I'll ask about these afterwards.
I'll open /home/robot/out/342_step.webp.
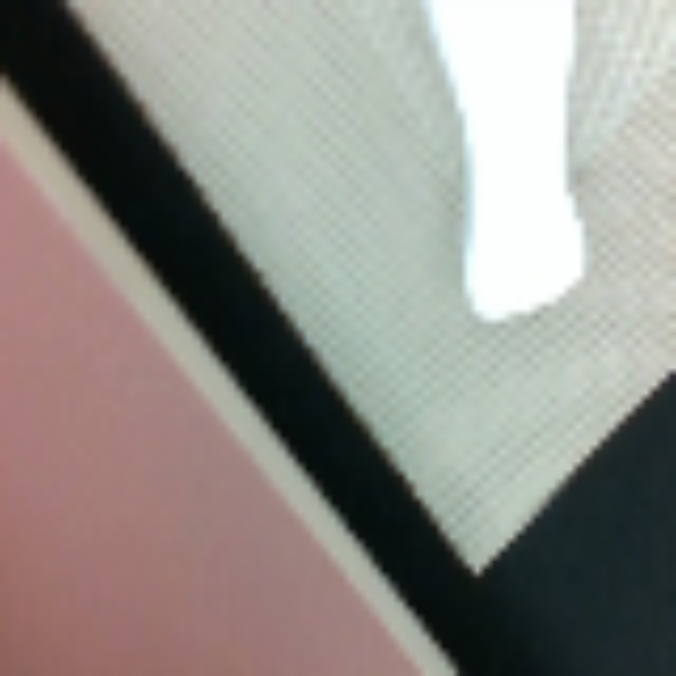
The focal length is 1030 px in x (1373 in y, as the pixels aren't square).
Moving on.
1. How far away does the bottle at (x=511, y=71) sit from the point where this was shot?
The bottle at (x=511, y=71) appears at a camera distance of 19.4 cm.
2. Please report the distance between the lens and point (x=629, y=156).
Point (x=629, y=156) appears at a camera distance of 21.7 cm.
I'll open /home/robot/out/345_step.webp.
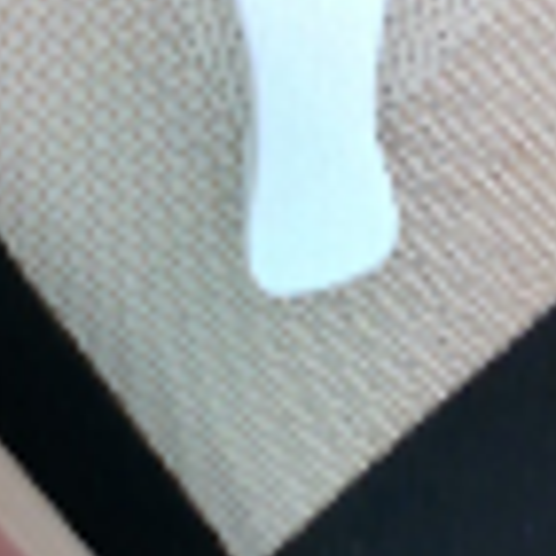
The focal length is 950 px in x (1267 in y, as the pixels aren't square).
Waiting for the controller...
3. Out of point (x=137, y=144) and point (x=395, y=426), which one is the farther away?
Between point (x=137, y=144) and point (x=395, y=426), the more distant from the lens is point (x=395, y=426).
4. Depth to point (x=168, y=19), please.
In this image, the depth of point (x=168, y=19) is roughly 15.2 cm.
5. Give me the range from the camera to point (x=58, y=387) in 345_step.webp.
The camera is separated from point (x=58, y=387) in 345_step.webp by 17.7 cm.
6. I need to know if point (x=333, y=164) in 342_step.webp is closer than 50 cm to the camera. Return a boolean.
True
